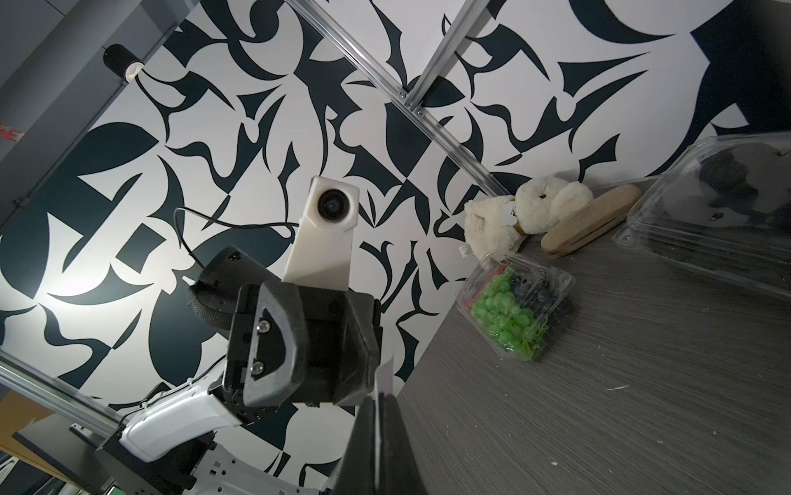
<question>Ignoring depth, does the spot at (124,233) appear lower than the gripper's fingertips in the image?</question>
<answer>No.</answer>
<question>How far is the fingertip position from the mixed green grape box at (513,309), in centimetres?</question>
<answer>Straight-line range from the fingertips to the mixed green grape box at (513,309): 40.8 centimeters.</answer>
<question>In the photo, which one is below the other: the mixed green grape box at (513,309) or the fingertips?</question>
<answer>The fingertips appear below the mixed green grape box at (513,309) in the photo.</answer>
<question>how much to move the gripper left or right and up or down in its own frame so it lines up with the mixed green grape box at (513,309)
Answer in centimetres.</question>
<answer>To center the mixed green grape box at (513,309) on the tool axis, the gripper moves 20.9 centimeters to the right and 18.8 centimeters down.</answer>
